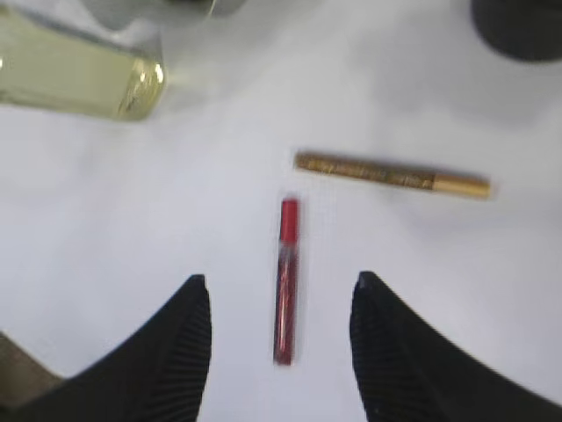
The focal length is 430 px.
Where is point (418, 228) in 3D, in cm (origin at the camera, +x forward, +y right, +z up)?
(29.1, 9.1, -2.3)

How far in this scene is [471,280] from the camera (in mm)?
279

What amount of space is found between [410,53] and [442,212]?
0.108m

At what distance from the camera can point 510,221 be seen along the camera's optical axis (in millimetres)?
269

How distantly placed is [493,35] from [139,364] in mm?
266

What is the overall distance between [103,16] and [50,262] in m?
0.250

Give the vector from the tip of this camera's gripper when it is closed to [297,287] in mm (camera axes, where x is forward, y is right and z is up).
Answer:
(206, 12, -45)

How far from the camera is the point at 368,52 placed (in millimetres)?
301

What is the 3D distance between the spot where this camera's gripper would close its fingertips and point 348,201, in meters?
0.195

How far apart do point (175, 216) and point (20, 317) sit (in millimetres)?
234

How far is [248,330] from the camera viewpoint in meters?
0.346

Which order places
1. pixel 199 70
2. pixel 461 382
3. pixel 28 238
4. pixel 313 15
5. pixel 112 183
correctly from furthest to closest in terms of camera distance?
pixel 28 238
pixel 112 183
pixel 199 70
pixel 313 15
pixel 461 382

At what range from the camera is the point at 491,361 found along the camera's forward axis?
0.277 m

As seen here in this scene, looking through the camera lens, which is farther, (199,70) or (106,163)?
(106,163)

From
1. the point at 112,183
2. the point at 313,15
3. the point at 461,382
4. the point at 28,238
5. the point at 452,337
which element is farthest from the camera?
the point at 28,238

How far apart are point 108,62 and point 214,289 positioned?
19.3 cm

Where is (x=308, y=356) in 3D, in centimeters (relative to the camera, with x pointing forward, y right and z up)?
(32.6, 1.9, -12.2)

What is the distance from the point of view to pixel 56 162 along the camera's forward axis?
427 mm

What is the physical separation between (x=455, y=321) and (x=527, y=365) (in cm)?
4.7

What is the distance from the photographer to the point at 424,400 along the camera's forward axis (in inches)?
2.64

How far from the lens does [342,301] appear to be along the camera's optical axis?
0.313 m

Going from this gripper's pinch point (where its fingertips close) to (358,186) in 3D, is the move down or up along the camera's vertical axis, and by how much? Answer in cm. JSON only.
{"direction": "up", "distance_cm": 3.1}

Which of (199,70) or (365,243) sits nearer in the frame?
(365,243)

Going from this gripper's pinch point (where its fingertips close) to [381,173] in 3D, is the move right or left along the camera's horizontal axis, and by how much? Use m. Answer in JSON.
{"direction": "right", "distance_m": 0.068}

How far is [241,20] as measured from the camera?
0.339 metres

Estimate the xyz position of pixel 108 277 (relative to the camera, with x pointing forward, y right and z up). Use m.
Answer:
(0.405, -0.163, -0.077)
